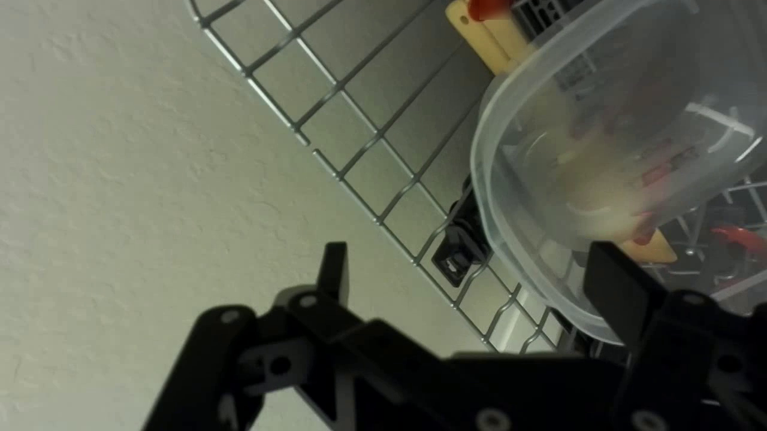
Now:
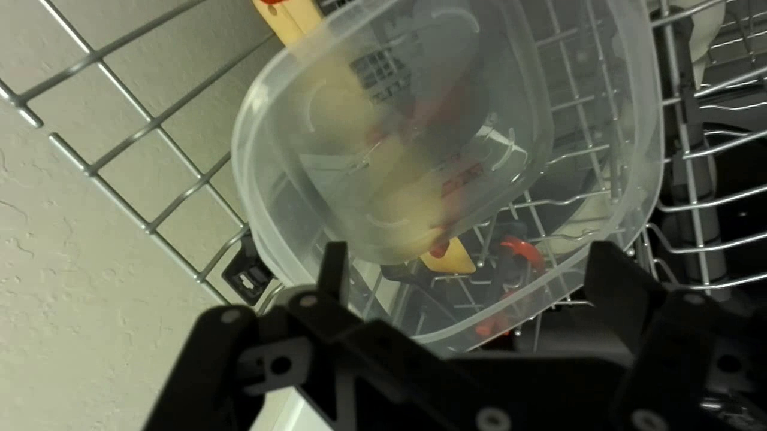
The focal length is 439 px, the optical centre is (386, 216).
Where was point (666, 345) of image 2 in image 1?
on the gripper
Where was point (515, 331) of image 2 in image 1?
hidden
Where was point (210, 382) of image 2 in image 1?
on the gripper
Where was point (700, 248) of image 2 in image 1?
out of view
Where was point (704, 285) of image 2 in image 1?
out of view
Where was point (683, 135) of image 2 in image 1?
out of view
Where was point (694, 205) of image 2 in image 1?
out of view
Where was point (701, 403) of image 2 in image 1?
on the gripper
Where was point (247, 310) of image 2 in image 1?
on the gripper
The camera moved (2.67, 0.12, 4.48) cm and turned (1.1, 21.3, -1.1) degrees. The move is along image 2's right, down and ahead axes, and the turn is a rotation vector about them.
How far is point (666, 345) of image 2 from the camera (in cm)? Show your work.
Match in image 1: it moves with the camera, so can't triangulate
Depth ≈ 9.2 cm
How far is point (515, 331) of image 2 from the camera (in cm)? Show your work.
Match in image 1: hidden, so can't triangulate
Depth ≈ 43.7 cm
